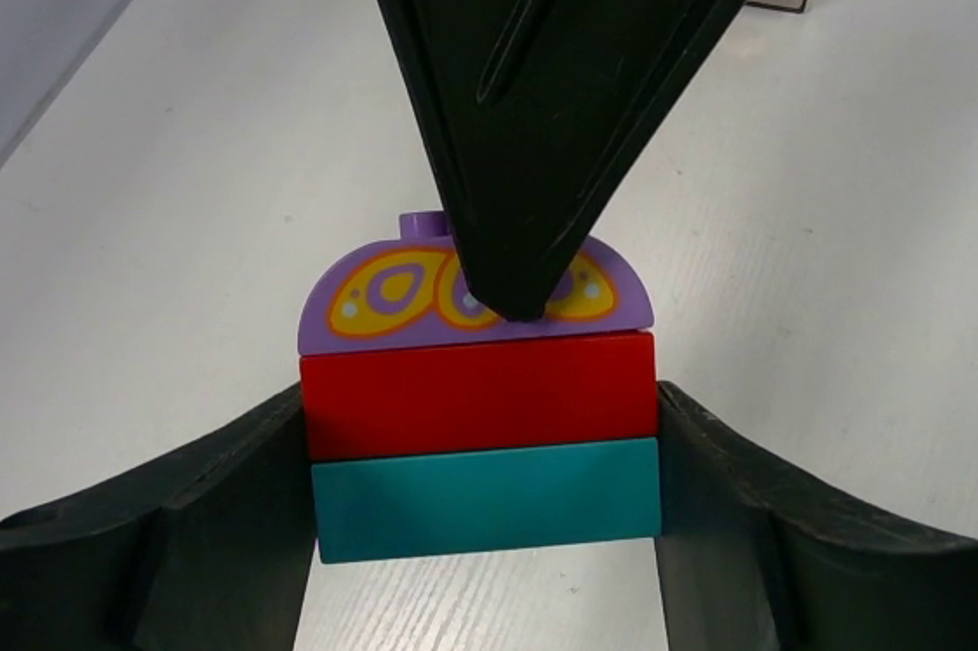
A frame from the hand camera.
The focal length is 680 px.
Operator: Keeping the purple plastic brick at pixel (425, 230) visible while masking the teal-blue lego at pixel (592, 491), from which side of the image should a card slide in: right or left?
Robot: right
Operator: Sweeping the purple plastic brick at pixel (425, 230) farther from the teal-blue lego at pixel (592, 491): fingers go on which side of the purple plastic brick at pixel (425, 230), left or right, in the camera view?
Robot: right
